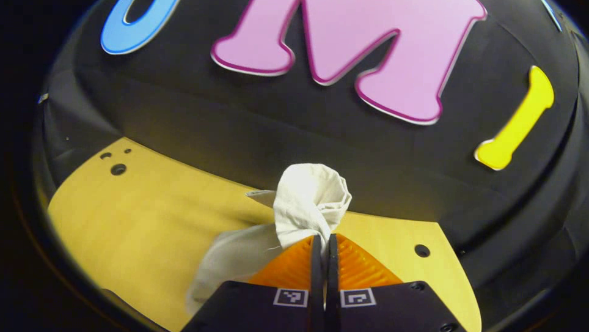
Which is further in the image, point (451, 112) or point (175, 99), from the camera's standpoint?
point (175, 99)

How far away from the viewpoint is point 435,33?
0.464ft

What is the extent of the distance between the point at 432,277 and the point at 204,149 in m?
0.623

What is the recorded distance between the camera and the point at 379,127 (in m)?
0.268

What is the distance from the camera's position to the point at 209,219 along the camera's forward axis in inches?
15.27

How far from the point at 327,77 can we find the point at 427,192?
360mm

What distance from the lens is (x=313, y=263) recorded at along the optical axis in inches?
4.00

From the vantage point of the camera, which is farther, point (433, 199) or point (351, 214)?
point (351, 214)

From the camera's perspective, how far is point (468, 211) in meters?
0.402

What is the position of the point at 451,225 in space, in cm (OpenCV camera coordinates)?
(51.4, 24.9, 47.4)

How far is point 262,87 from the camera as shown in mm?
251

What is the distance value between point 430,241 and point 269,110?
575 mm

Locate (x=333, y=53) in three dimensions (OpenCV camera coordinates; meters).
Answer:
(0.043, -0.154, 0.197)

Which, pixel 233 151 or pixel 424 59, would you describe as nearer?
pixel 424 59

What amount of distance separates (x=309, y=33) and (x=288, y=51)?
0.037m

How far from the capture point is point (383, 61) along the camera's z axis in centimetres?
19.1

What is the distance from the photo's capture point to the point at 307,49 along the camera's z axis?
0.199 meters

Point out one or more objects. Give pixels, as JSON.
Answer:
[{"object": "trousers", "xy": [309, 205]}]
